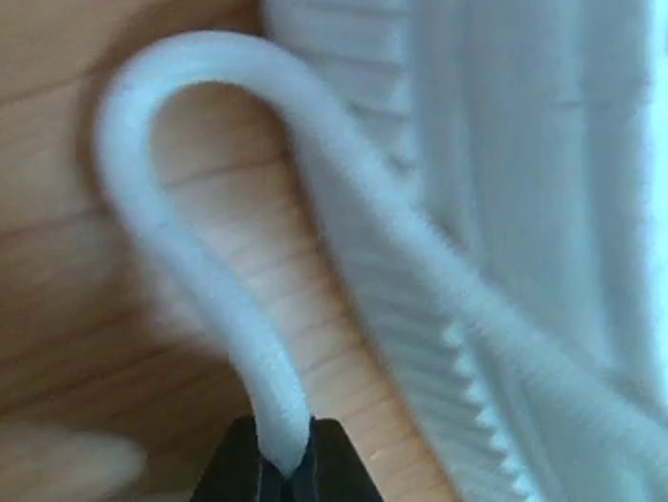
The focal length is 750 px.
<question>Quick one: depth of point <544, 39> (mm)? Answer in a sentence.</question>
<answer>From where the picture was taken, point <544, 39> is about 63 millimeters away.</answer>
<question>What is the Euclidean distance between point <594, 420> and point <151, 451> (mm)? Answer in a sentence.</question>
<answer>Going straight from point <594, 420> to point <151, 451> covers 52 millimeters.</answer>
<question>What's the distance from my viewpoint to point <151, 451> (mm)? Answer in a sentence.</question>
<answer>The camera sees point <151, 451> at a depth of 93 millimeters.</answer>
